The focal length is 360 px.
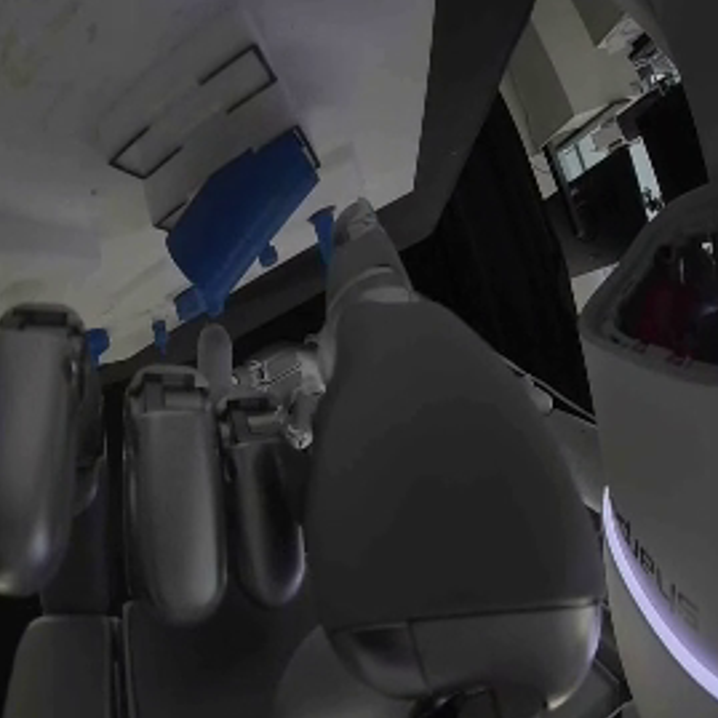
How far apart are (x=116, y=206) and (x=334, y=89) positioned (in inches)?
4.12

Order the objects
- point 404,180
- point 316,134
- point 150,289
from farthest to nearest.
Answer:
point 404,180 > point 150,289 > point 316,134

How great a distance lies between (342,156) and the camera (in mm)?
194

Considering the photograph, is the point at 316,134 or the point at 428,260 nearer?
the point at 316,134

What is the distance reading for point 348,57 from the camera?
0.124m

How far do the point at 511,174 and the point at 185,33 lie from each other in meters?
1.468

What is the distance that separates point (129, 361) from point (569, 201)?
60.37 inches

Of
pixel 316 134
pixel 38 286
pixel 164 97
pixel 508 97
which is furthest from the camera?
pixel 508 97

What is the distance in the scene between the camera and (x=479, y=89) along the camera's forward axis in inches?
8.23

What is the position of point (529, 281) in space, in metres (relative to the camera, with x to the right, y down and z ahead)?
(0.688, -0.241, 1.354)

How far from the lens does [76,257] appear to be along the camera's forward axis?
0.400 feet

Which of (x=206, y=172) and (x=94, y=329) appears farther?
(x=94, y=329)

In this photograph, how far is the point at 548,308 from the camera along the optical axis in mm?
1354

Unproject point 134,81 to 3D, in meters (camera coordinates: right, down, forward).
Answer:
(-0.065, -0.067, 0.080)

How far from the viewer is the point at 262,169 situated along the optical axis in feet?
0.389

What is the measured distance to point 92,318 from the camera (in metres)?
0.209

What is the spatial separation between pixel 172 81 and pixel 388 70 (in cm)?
10.1

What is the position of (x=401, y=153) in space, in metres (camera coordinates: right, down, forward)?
(0.033, -0.118, 0.244)

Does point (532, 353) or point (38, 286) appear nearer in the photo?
point (38, 286)

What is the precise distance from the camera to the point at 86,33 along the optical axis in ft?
0.186

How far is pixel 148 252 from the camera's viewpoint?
7.02 inches

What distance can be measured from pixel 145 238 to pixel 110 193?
49 mm

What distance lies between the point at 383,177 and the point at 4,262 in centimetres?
25.2
